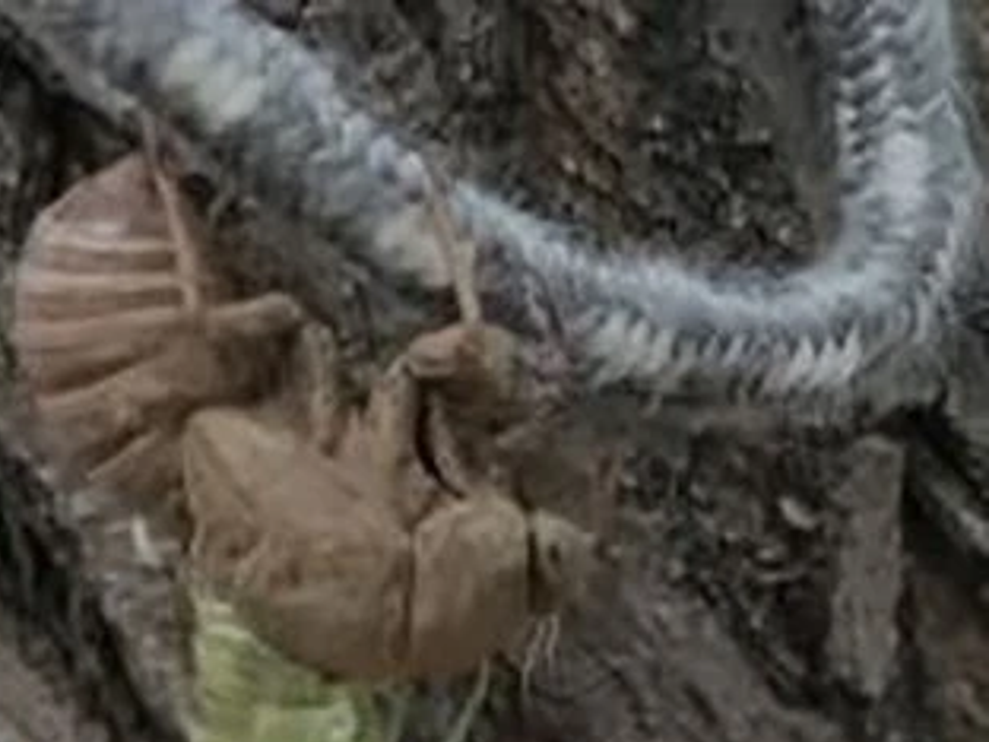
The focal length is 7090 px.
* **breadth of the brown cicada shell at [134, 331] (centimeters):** 1.6
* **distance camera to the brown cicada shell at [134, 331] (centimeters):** 32.4
